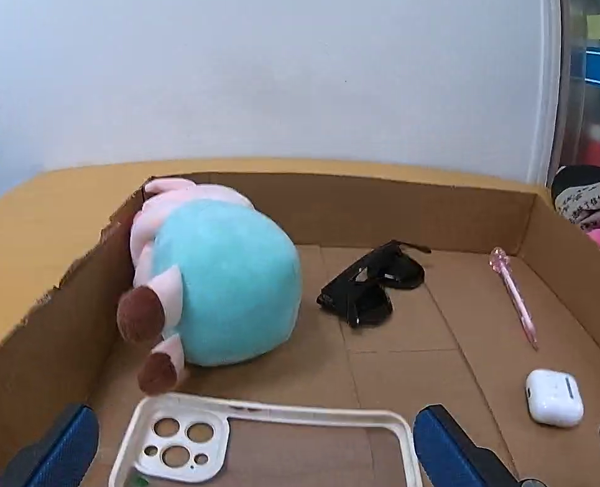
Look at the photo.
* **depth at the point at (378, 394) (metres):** 0.228
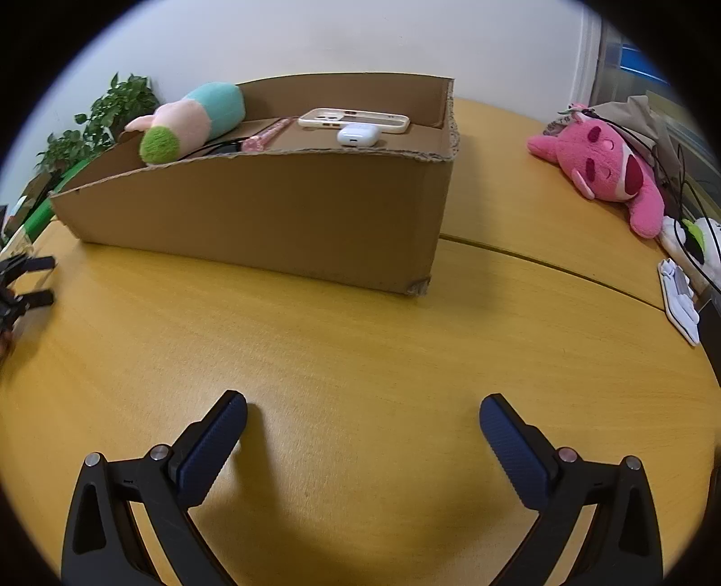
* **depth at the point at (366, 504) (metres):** 0.089
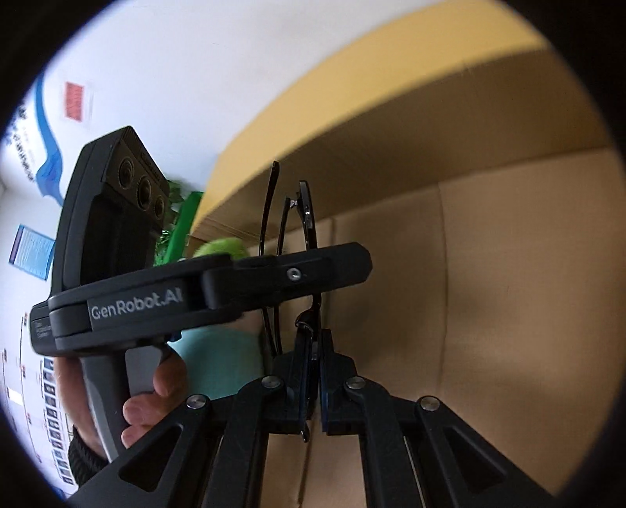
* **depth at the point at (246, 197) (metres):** 0.203
